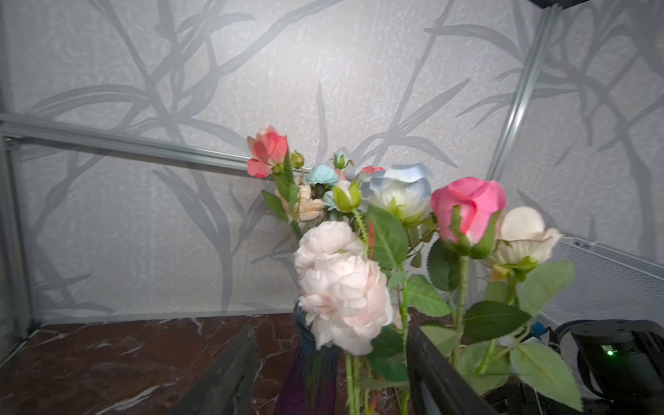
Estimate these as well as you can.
- The blue-purple vase at pixel x=309, y=373 is how far from the spot at x=314, y=388, in millimeters? Return JSON.
- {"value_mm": 27}
- I want to know how far the blue-purple vase at pixel x=309, y=373 is from the camera. I need it in millimeters. Return JSON.
- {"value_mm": 359}
- Let me know the depth of the spot at x=314, y=388. I need it in millimeters. Return JSON.
- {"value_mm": 364}
- When you look at this picture and think about how far things are from the camera, which would you say is nearer, the spot at x=178, y=85 or the spot at x=490, y=199? Return JSON.
- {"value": "spot at x=490, y=199"}
- how far away is the spot at x=313, y=370 from the camera in this shot
I need it in millimeters. Return JSON.
- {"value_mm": 357}
- If I drew a straight line from the spot at x=490, y=199 to the spot at x=313, y=370, how long would it be, in millimeters? Return JSON.
- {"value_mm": 334}
- What is the distance between the camera and the spot at x=110, y=348, in millimeters? Return JSON.
- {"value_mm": 478}
- I'd like the distance from the camera to the spot at x=348, y=140. I need it in millimeters. Return JSON.
- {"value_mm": 634}
